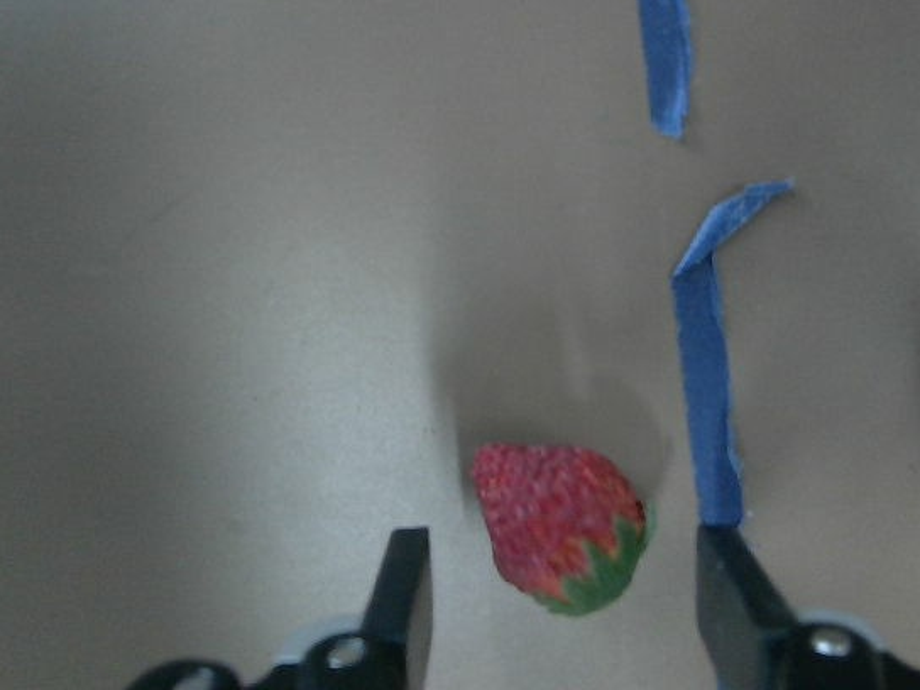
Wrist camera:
> How far above or below the gripper's pointing line is the small red strawberry in the wrist camera image (centimeters)?
Up 1.4 centimetres.
